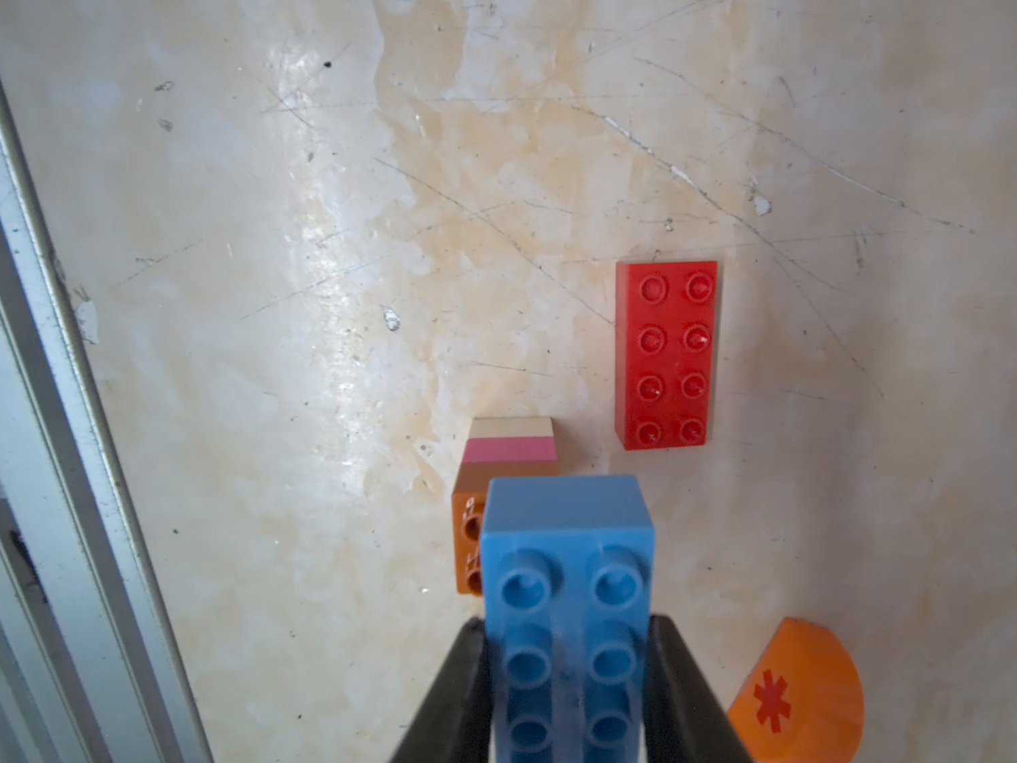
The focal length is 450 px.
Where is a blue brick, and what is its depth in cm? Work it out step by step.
Location: (565, 530)
Opposite edges: (488, 641), (645, 638)
Span in the image = √((645 − 488)² + (641 − 638)²) = 157 px
Real span ≈ 3.0 cm
Distance from the camera = focal length × real span ÷ span in the image = 450 × 3.0 ÷ 157 = 8.6 cm
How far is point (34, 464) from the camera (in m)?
0.171
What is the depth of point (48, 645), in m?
0.192
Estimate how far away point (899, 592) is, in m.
0.231
